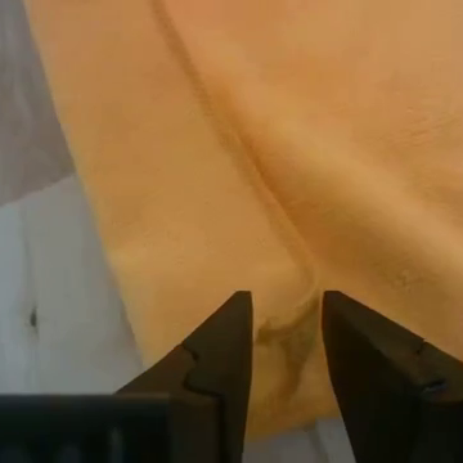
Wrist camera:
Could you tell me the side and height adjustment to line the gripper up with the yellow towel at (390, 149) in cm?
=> right by 3.7 and up by 3.3
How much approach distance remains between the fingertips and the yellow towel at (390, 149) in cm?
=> 4.3
